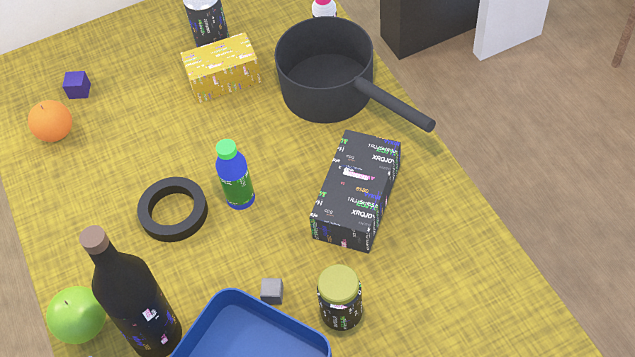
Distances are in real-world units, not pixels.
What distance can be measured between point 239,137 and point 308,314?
1.179 ft

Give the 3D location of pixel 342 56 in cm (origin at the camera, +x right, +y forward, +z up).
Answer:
(4.7, 140.2, 22.8)

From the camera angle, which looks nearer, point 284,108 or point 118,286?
point 118,286

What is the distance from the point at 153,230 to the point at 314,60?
0.445 metres

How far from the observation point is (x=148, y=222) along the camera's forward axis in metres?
1.206

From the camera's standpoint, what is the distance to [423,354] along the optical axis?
107.6 cm

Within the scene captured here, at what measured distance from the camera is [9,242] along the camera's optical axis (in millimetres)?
2338

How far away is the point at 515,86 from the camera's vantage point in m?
2.533

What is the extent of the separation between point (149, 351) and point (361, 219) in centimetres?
36.1

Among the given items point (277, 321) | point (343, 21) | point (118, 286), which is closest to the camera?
point (118, 286)

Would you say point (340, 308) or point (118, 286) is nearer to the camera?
point (118, 286)

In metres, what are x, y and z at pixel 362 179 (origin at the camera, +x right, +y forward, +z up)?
(0.070, 1.172, -0.002)

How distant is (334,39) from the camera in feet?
4.512

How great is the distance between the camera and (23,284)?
2.252m

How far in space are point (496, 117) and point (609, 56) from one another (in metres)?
0.480

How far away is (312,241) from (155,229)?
0.251m

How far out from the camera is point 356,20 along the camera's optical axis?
2.762 meters

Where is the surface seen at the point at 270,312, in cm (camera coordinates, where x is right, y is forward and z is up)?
(-6.8, 109.3, -19.4)

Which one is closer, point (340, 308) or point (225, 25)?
point (340, 308)

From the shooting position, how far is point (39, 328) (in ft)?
7.114

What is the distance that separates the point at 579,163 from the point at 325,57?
1.248 meters

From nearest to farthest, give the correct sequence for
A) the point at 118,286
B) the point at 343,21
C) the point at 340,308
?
the point at 118,286 → the point at 340,308 → the point at 343,21

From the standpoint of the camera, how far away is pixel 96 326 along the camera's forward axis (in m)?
1.090
